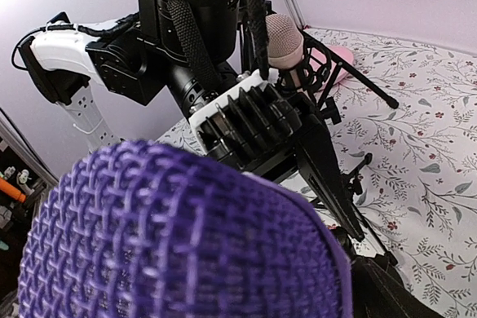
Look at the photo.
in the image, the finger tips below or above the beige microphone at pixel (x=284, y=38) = below
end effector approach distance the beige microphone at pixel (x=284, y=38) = 23.0 cm
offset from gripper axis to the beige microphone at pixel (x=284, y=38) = right 2.9 cm, up 6.1 cm
